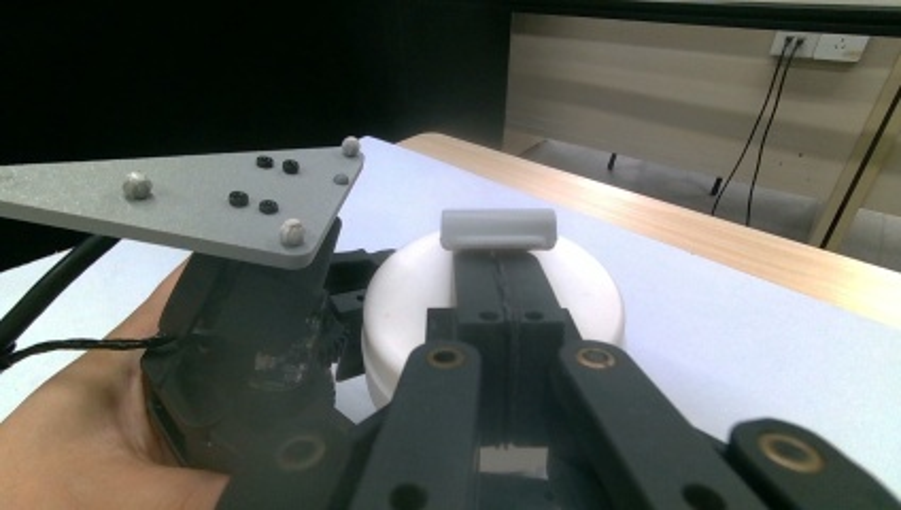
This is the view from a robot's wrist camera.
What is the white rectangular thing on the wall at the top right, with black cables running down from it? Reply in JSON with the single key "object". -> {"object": "power outlet"}
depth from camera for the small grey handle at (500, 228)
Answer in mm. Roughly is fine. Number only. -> 112
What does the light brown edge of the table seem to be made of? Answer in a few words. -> Wood or wood laminate
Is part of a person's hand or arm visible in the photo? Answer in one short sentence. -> Yes, some of a person's skin shows at the lower left.
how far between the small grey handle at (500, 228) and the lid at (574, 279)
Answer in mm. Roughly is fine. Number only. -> 34
